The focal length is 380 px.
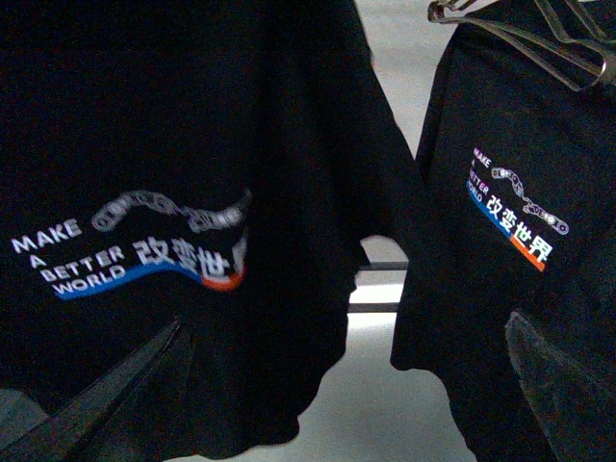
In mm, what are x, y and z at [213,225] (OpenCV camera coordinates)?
(-72, -8, 291)

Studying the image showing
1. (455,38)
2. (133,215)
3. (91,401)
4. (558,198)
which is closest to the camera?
(91,401)

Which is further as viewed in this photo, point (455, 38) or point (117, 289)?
point (455, 38)

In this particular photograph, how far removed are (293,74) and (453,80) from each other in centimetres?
51.8

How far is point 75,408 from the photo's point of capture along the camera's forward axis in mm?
68

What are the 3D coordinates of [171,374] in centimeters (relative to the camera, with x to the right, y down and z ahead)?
(-3.1, 3.2, 8.7)

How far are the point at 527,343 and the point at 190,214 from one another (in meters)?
0.253

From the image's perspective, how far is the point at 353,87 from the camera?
0.758 ft

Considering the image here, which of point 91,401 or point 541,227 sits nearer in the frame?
point 91,401

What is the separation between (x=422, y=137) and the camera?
30.57 inches

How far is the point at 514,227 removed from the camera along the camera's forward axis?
1.703 ft

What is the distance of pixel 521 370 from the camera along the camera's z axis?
9.4 cm

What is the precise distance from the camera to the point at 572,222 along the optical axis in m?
0.427

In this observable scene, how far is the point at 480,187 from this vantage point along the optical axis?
1.913 feet

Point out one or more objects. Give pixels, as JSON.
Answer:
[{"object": "wire hanger", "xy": [540, 39]}]

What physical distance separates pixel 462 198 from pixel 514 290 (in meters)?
0.196

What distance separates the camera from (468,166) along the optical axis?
63.3 centimetres
